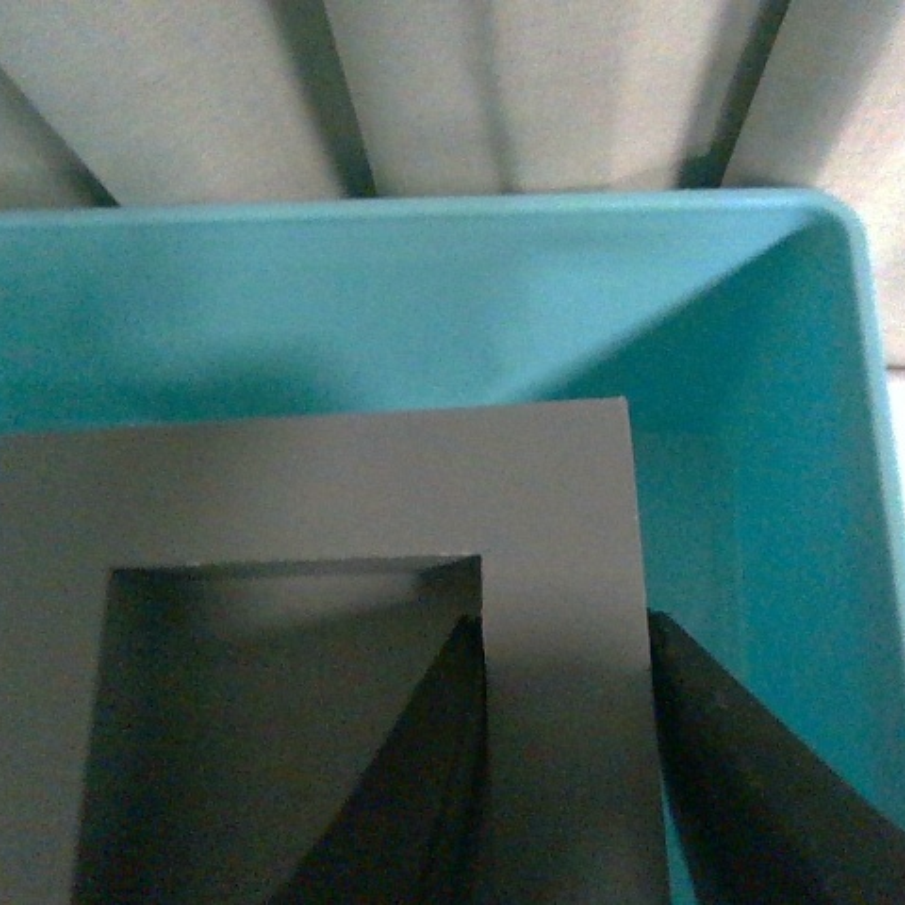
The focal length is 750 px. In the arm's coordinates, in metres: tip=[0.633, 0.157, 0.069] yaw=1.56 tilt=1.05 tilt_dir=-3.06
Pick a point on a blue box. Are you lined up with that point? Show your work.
Blue box: at (715, 310)
Going straight down, the gripper lands at: (529, 629)
Gap right in the image ≈ 0.044 m
Gap up in the image ≈ 0.095 m
Image right, in the arm's axes = (cos(yaw), sin(yaw)) = (cos(1.56), sin(1.56)) = (0.011, 1.000)
Image up, in the arm's axes = (-sin(yaw), cos(yaw)) = (-1.000, 0.011)
Move = gap right × image right + gap up × image up = 0.044 × (0.011, 1.000) + 0.095 × (-1.000, 0.011) = (-0.095, 0.045) m
Goal = tip + move = (0.633, 0.157) + (-0.095, 0.045) = (0.538, 0.202) m
Distance to move = √((-0.095)² + 0.045²) = 0.105 m
Lined up (within 0.02 m)? 0.105 ≥ 0.02, so no
